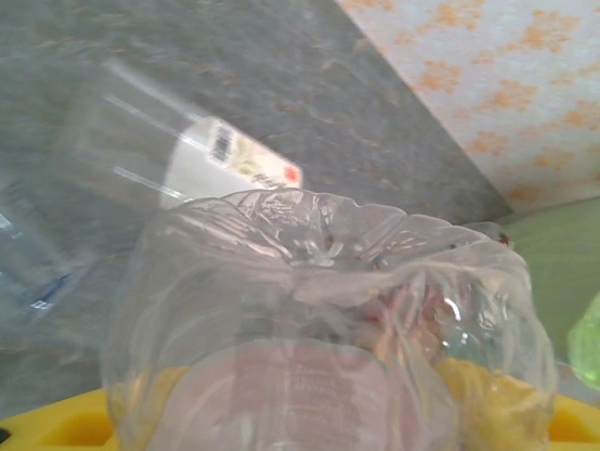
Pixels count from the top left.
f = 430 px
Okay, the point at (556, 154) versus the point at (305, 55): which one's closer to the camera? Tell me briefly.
That would be the point at (305, 55).
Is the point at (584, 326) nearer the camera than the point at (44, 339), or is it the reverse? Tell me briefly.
I'd say the point at (44, 339).
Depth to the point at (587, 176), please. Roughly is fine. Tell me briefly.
It's 62 centimeters away.
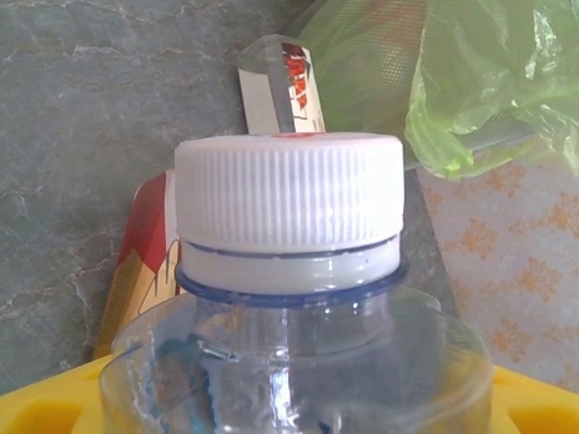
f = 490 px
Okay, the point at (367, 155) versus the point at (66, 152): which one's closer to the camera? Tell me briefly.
That would be the point at (367, 155).
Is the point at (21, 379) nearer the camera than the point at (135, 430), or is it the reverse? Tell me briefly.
I'd say the point at (135, 430).
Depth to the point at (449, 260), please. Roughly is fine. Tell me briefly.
It's 71 centimeters away.
